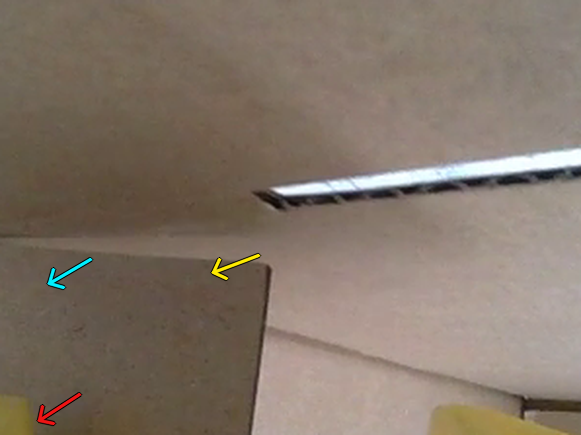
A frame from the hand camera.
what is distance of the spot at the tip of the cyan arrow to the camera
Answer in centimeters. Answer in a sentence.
The distance between the lens and the spot at the tip of the cyan arrow is 10 centimeters.
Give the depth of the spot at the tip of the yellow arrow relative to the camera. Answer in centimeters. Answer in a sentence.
Looking through the camera, the spot at the tip of the yellow arrow is about 10 centimeters away.
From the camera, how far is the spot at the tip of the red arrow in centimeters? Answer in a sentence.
The camera is separated from the spot at the tip of the red arrow by 10 centimeters.
